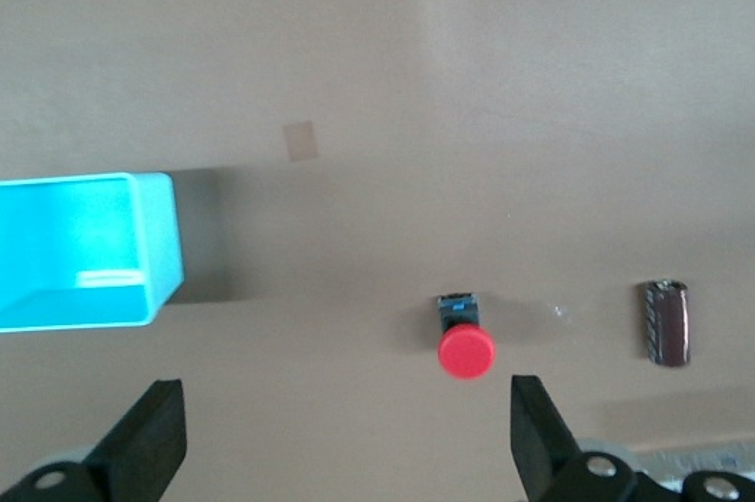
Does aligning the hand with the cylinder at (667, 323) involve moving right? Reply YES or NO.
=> YES
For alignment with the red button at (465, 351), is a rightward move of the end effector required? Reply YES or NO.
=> YES
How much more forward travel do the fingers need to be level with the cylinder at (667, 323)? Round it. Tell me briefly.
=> Approx. 26 cm.
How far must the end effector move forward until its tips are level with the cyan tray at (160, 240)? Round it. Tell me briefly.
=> 25 cm forward.
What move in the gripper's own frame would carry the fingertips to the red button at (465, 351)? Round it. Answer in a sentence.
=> The gripper should go 6 cm right, 7 cm down and 21 cm forward.
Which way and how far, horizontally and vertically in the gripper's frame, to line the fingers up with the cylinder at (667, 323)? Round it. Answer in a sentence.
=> In the end effector's frame, pointing the fingers straight at the cylinder at (667, 323) calls for a shift of 23 cm right and 7 cm down.
